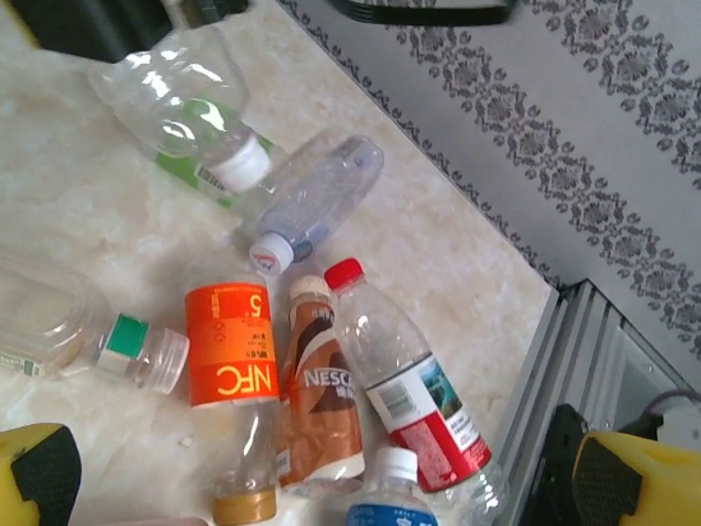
Give me the depth of the spot at (361, 349). In centimetres, please.
=> 41.6 centimeters
depth from camera for the spot at (482, 317)
In centimetres, please.
=> 54.8 centimeters
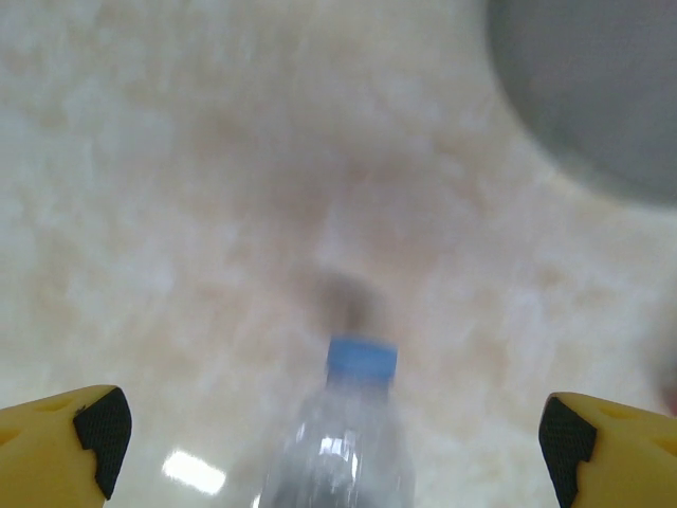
Give me the depth of the spot at (570, 453). In centimetres, please.
=> 8.3 centimeters
depth from camera for the spot at (522, 297)
In centimetres, please.
=> 22.8 centimeters
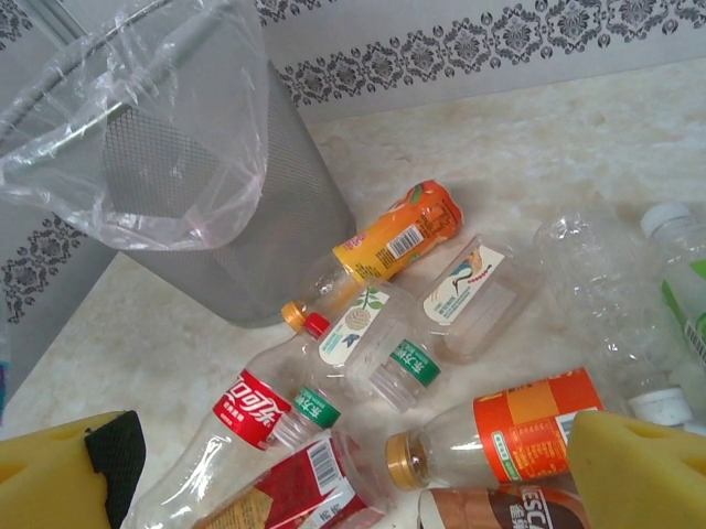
Give me the depth of the spot at (138, 438). In centimetres, please.
=> 9.2 centimeters
depth from camera for the spot at (415, 386)
In centimetres, please.
=> 33.9 centimeters
